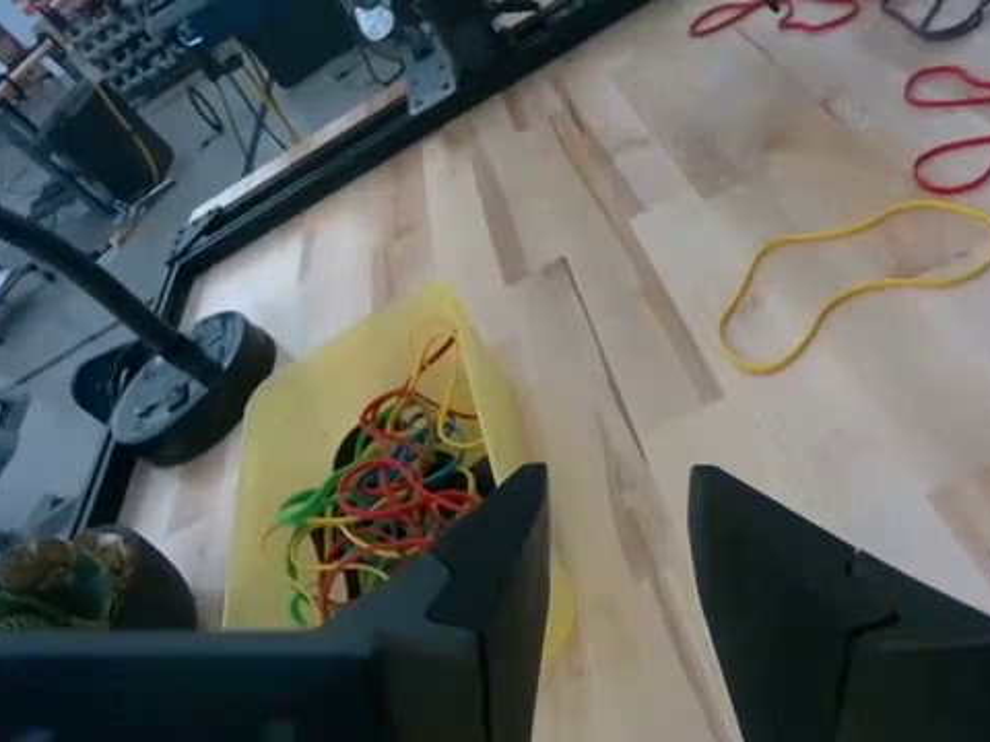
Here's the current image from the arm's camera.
Would an arrow drawn from the gripper pointing away from the black desk lamp at (180, 405) aim to the left or right?
=> right
In a 1x2 grid whose cells are indexed by decreasing x, which cell contains the small potted plant at (97, 584), column 0 or column 1?
=> column 1
Sorting items by how far they are from the camera, closest first, does the small potted plant at (97, 584) come after the black desk lamp at (180, 405)?
=> no
